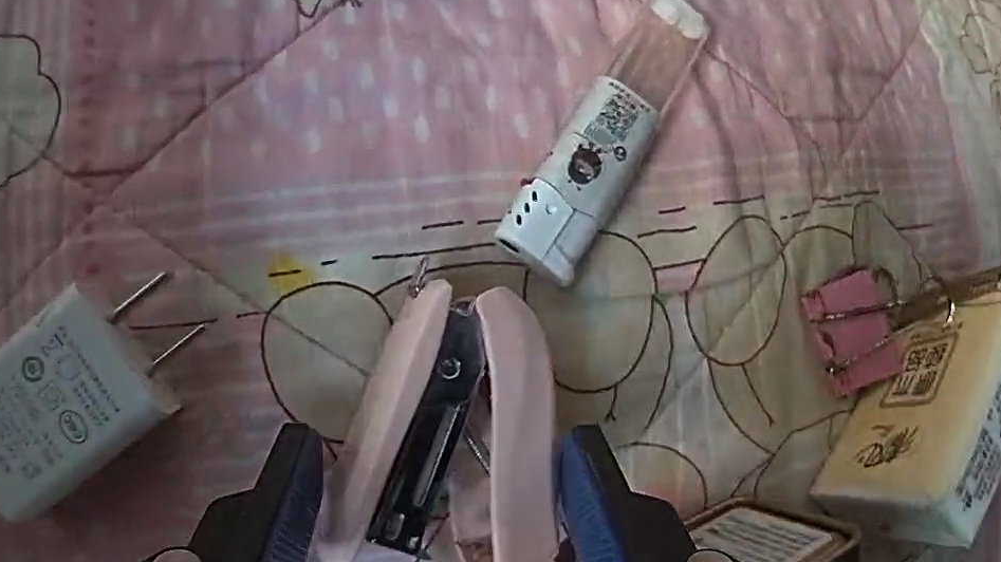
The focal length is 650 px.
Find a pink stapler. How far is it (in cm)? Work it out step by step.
Location: (450, 353)
Edge pixels: (356, 414), (551, 457)
Span in pixels = √((551 − 356)² + (457 − 414)²) = 200 px
Actual span ≈ 3.7 cm
Distance from the camera = focal length × actual span / span in pixels = 650 × 3.7 / 200 = 12.0 cm
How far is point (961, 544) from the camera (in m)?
0.10
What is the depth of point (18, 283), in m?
0.12
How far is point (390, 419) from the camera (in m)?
0.11
